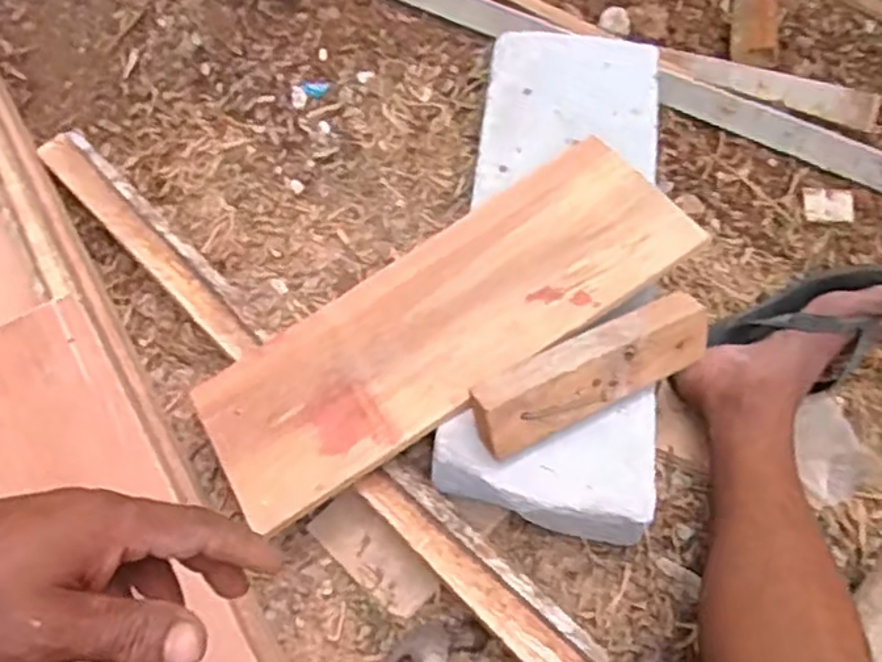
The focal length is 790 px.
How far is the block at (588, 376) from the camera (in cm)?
70.8
